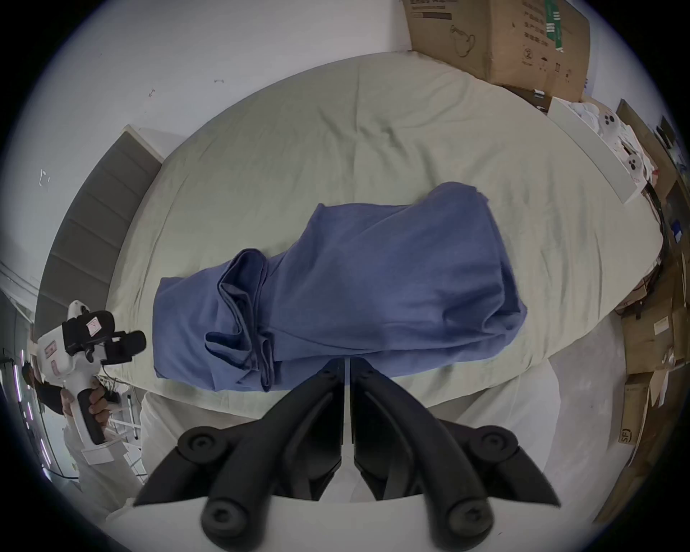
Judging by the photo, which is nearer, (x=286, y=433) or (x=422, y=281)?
(x=286, y=433)

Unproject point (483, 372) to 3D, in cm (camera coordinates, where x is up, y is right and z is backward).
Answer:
(-8.2, 11.9, -13.6)

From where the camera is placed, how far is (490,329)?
0.413 ft

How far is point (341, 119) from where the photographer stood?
30.4 centimetres

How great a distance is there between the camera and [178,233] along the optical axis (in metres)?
0.325

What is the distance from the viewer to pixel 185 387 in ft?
0.657

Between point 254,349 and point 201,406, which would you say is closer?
point 254,349

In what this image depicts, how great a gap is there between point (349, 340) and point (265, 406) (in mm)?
116

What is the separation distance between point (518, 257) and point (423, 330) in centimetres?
13.0

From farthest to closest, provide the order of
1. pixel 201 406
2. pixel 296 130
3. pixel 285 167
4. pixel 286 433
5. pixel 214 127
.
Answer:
pixel 214 127 → pixel 296 130 → pixel 285 167 → pixel 201 406 → pixel 286 433

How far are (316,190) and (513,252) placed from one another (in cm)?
24.1

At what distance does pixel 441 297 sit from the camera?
142 mm

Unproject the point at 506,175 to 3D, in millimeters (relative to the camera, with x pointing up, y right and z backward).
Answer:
(130, 209, -188)

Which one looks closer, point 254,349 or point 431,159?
point 254,349

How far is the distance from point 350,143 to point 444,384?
0.325m

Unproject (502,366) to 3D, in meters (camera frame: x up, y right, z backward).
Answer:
(-0.079, 0.138, -0.132)

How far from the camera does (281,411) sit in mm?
61

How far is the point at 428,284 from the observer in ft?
0.469

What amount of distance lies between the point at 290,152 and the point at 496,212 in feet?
1.056

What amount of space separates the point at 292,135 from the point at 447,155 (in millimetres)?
283

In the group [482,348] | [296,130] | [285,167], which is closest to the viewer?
[482,348]

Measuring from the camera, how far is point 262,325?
0.555 feet

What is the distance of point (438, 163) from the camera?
0.216 meters
